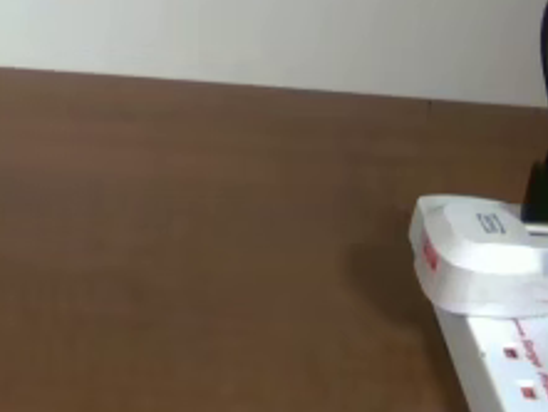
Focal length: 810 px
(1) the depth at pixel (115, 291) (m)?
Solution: 0.393 m
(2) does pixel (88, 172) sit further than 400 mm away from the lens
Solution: yes
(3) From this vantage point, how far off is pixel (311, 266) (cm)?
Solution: 43.8 cm
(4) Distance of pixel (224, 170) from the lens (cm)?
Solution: 51.5 cm
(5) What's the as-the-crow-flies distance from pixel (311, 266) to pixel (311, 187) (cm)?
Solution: 8.6 cm
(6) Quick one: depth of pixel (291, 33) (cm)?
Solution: 61.4 cm
